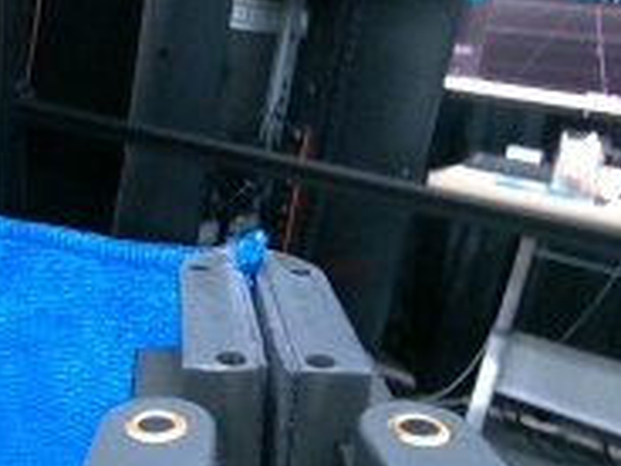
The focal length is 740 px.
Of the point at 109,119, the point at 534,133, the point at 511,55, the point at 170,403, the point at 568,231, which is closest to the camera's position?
the point at 170,403

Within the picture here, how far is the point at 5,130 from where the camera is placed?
57.92 inches

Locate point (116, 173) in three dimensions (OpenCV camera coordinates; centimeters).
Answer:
(-43.2, -13.2, 159.4)

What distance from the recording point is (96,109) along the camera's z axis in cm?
151.7

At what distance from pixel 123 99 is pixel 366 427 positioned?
1518mm

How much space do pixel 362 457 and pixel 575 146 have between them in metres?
1.304

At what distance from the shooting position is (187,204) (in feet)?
5.424

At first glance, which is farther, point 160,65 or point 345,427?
point 160,65

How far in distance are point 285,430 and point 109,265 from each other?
9.1cm

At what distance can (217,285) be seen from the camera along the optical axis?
0.104 meters

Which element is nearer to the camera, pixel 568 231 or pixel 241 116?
pixel 568 231

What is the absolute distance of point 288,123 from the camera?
2.156 meters

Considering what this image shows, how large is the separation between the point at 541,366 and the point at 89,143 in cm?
108.8

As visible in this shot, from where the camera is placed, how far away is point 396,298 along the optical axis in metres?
2.138

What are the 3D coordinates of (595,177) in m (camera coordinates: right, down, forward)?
(0.450, -0.086, 1.287)

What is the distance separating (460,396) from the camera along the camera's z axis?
203.4 cm

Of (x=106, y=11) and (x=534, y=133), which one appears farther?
(x=534, y=133)

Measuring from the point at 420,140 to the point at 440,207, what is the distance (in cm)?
47.1

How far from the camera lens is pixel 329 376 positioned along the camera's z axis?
0.079 metres

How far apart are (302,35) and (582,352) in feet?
3.593

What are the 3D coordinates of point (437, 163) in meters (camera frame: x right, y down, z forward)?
(0.327, -0.182, 2.078)

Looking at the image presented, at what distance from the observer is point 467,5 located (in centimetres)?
158.5

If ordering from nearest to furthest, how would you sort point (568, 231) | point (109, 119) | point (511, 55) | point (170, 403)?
point (170, 403) < point (568, 231) < point (109, 119) < point (511, 55)
